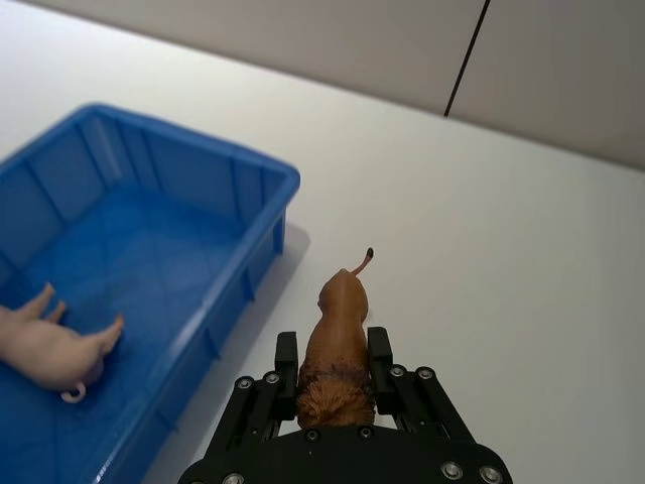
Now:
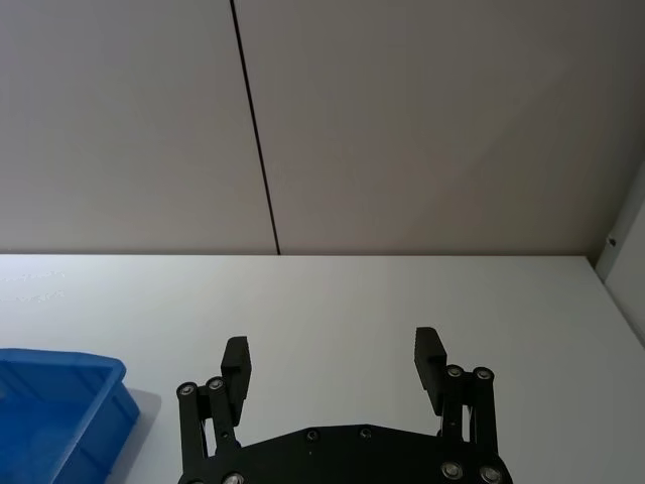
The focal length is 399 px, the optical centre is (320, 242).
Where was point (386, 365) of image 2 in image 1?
[593, 281]
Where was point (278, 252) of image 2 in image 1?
[446, 113]
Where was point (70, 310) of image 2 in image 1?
[190, 107]
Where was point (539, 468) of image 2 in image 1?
out of view
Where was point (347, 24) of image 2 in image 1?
out of view
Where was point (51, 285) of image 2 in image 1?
[167, 75]
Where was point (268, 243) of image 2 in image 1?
[440, 100]
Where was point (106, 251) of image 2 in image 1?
[231, 56]
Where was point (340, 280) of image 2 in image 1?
[526, 167]
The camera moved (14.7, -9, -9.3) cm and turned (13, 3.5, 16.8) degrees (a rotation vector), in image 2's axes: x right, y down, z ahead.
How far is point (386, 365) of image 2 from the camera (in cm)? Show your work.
In image 1: (593, 281)
Lens distortion: small
Without the rotation = (593, 281) rotated by (-13, -3.5, -16.8) degrees = (578, 293)
Parallax in x = 578 − 386 = 192 px
Pixels from centre = 578 − 320 = 258 px
Depth = (focal length × move right − pixels from centre × move ahead) ÷ parallax = (399 × 14.7 − 258 × (-9.3)) ÷ 192 = (5865.3 − (-2399.4)) ÷ 192 = 8264.7 ÷ 192 = 43.0 cm
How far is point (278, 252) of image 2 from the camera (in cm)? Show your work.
In image 1: (446, 113)
Lens distortion: small
Without the rotation = (446, 113) rotated by (-13, -3.5, -16.8) degrees = (387, 183)
Parallax in x = 387 − 278 = 109 px
Pixels from centre = 387 − 320 = 67 px
Depth = (focal length × move right − pixels from centre × move ahead) ÷ parallax = (399 × 14.7 − 67 × (-9.3)) ÷ 109 = (5865.3 − (-623.1)) ÷ 109 = 6488.4 ÷ 109 = 59.5 cm
